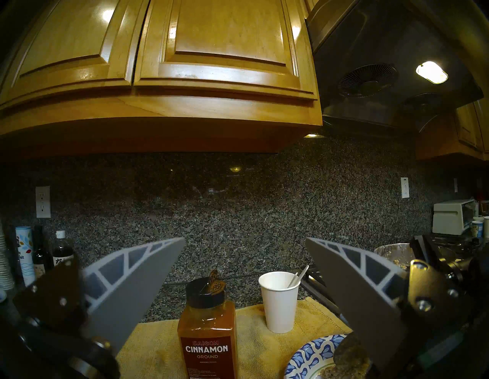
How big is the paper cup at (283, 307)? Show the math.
Actual span ≈ 12.6 cm
Edges: (277, 271), (288, 331)
Span in the image = √((288 − 277)² + (331 − 271)²) = 61 px
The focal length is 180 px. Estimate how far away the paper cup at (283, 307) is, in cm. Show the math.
Depth = focal length × actual span / span in the image = 180 × 12.6 / 61 = 37.2 cm
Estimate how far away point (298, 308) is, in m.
0.434
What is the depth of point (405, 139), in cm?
91.6
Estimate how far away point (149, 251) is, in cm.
8.5
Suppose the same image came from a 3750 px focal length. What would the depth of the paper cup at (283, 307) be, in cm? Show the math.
Depth = focal length × actual span / span in the image = 3750 × 12.6 / 61 = 774.6 cm
